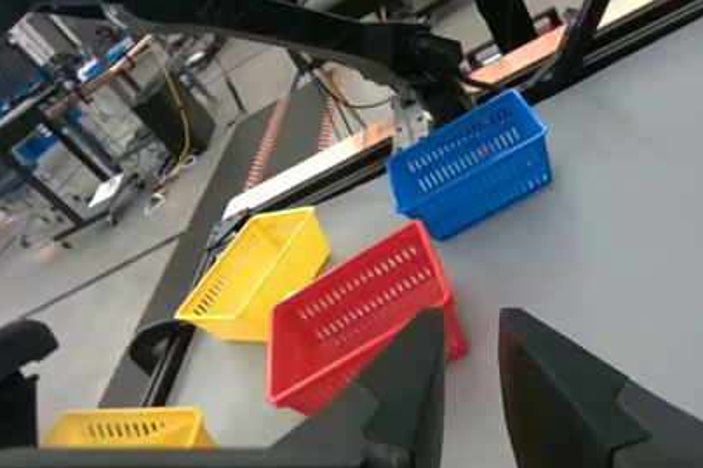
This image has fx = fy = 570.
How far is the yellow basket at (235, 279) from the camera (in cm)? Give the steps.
True size ≈ 17.6 cm
Edge pixels: (214, 335), (310, 207)
Size in pixels = √((310 − 214)² + (335 − 207)²) = 160 px
Depth = focal length × true size ÷ size in pixels = 570 × 17.6 ÷ 160 = 62.7 cm
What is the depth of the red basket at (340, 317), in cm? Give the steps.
True size ≈ 16.3 cm
Edge pixels: (268, 352), (447, 284)
Size in pixels = √((447 − 268)² + (352 − 284)²) = 191 px
Depth = focal length × true size ÷ size in pixels = 570 × 16.3 ÷ 191 = 48.6 cm
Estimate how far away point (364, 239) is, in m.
0.655
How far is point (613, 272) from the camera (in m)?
0.433
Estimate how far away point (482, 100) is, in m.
0.709
